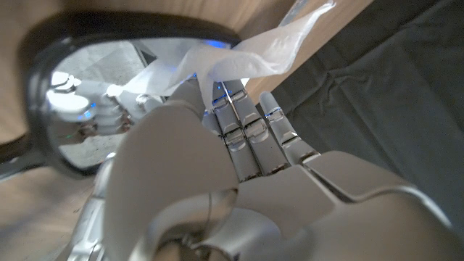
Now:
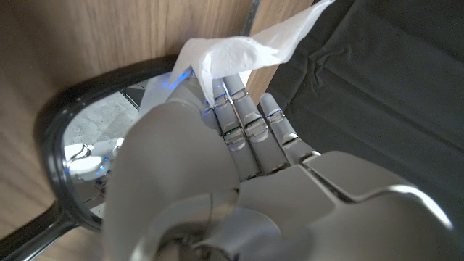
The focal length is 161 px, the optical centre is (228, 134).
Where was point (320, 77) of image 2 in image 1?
[332, 95]
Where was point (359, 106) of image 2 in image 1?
[358, 136]
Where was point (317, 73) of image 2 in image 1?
[331, 91]
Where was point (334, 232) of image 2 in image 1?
on the gripper
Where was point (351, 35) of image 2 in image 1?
[377, 66]
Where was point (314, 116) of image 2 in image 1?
[313, 130]
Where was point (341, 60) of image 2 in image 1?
[358, 87]
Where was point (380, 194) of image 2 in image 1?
on the gripper
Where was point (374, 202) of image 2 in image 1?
on the gripper
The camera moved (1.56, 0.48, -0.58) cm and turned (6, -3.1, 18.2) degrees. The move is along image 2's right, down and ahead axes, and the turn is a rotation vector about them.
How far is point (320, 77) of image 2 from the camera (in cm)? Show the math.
Match in image 1: (332, 95)
Lens distortion: small
Corrected for the turn = (332, 95) rotated by (-6, 3.1, -18.2) degrees = (326, 79)
Shift in x = 326 - 320 = 6 px, too small to triangulate
Depth ≈ 39.8 cm
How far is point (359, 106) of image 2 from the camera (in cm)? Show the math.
Match in image 1: (358, 136)
Lens distortion: small
Corrected for the turn = (358, 136) rotated by (-6, 3.1, -18.2) degrees = (368, 109)
Shift in x = 368 - 359 = 9 px, too small to triangulate
Depth ≈ 38.2 cm
